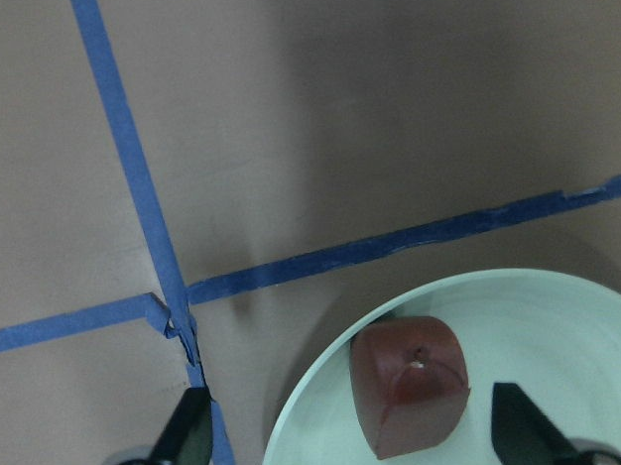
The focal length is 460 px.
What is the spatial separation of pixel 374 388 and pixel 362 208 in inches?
3.00

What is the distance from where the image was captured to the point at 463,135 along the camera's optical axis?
0.196m

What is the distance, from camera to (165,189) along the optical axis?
191 mm

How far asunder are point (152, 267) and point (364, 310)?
0.306 feet

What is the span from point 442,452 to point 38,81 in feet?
0.767

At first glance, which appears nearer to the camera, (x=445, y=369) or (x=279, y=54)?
(x=445, y=369)

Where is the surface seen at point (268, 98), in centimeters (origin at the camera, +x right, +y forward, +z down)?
(-1.7, 18.8, -5.5)

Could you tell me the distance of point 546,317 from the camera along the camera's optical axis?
19.9 cm

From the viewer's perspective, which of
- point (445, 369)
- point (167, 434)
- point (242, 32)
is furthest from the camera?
point (242, 32)

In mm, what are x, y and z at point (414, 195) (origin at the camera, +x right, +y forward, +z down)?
(45, 198, -16)

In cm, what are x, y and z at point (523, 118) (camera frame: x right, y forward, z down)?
(9.1, 19.7, -4.9)

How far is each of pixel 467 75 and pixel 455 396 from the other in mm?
128

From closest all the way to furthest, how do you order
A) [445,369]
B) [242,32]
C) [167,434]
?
1. [167,434]
2. [445,369]
3. [242,32]

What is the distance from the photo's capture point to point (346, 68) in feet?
0.620

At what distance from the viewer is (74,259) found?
192 mm

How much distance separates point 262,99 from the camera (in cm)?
18.8

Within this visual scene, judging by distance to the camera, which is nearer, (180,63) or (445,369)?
(445,369)

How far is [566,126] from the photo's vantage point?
0.199 m

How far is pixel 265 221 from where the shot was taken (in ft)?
0.641

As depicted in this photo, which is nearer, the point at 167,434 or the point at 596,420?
the point at 167,434

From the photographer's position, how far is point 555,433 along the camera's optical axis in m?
0.114

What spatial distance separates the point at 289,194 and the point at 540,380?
141 millimetres

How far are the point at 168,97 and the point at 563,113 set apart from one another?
167 millimetres
